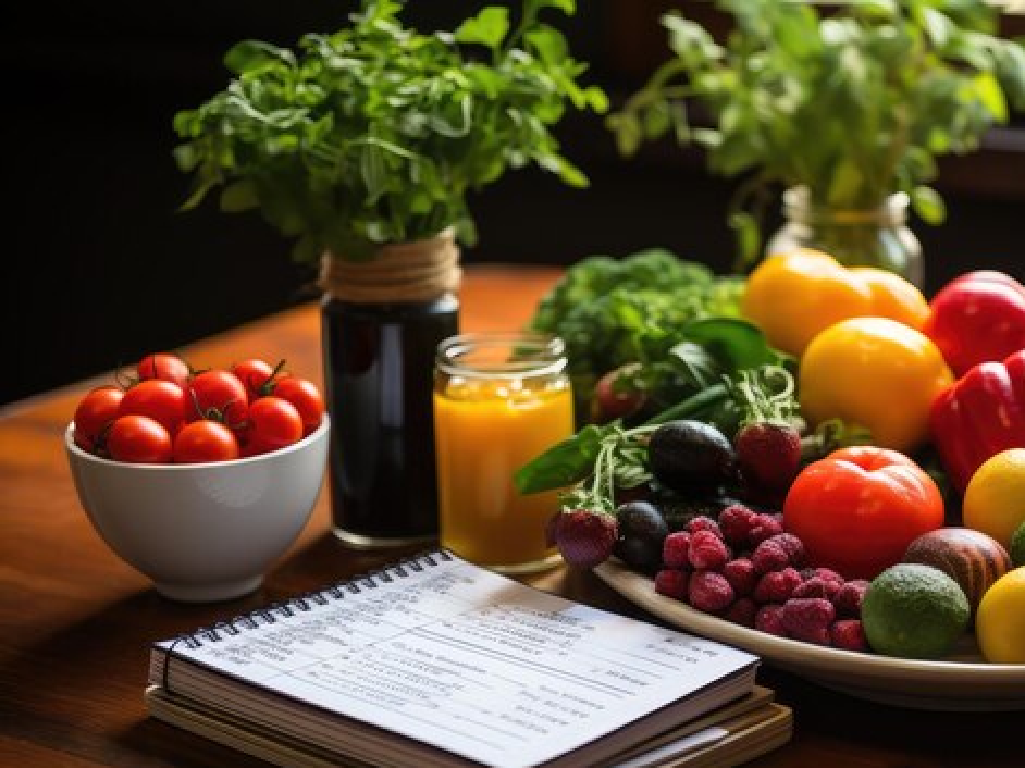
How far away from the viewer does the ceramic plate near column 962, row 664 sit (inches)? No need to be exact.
That's 44 inches.
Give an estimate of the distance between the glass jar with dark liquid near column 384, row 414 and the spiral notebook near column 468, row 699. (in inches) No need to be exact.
Around 11 inches.
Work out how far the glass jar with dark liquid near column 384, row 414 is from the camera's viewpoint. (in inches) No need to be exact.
That's 53 inches.
